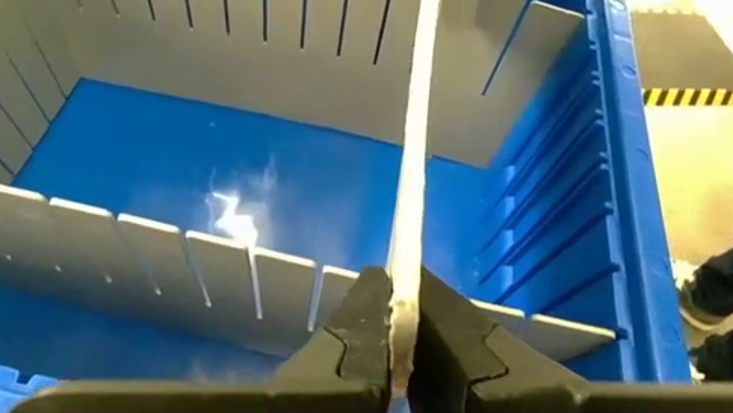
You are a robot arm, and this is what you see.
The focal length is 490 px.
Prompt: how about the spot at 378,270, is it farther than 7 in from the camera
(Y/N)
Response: N

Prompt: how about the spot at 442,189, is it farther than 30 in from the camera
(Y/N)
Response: N

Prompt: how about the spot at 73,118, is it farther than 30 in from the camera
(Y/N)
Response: N

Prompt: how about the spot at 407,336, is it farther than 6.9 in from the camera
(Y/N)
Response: N

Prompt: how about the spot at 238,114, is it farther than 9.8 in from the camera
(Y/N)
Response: Y

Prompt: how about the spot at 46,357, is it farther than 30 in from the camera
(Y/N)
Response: N

